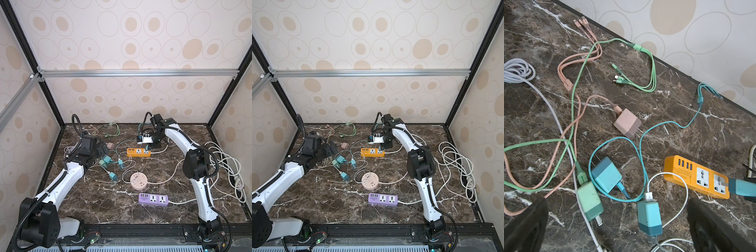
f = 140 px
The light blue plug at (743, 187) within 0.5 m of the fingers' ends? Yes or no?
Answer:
yes
